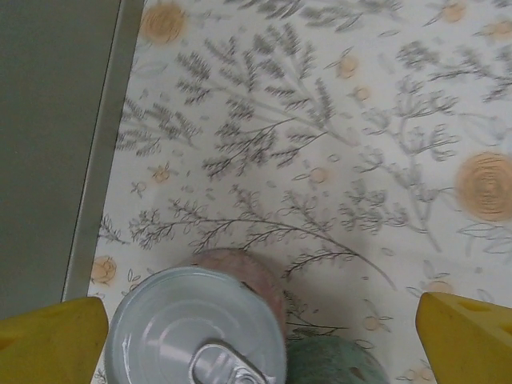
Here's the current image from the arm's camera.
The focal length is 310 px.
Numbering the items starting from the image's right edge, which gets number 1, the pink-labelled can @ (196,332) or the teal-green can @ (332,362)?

The teal-green can

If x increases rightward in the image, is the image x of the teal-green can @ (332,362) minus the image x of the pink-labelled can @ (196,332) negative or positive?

Positive

